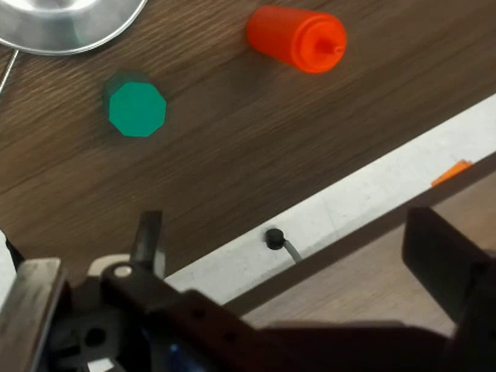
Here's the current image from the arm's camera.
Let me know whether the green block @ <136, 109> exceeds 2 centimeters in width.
Yes
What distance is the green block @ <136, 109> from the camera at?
28.5 centimeters
